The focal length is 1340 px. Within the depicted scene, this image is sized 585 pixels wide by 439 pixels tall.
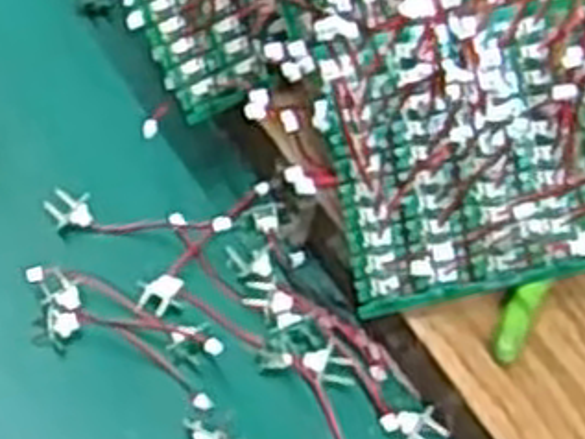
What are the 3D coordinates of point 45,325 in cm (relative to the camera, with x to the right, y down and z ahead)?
(-8.0, 3.4, 42.5)

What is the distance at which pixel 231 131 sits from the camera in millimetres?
473

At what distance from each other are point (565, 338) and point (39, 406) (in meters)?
0.163

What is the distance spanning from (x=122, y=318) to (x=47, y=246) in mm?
39

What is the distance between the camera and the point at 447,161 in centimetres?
39.9

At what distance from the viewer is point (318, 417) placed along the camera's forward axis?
1.366 feet

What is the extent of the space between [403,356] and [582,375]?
0.055 meters

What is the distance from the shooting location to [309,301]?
17.32 inches

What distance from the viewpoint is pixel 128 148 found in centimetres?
46.8

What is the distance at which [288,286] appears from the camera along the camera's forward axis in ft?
1.447

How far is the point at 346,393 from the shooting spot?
1.382 feet

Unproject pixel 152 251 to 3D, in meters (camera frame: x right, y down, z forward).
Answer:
(-0.047, 0.011, 0.444)

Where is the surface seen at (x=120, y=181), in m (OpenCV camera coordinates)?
(-0.059, -0.013, 0.458)

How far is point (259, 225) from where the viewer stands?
0.457 m

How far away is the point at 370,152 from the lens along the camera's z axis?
0.395 metres
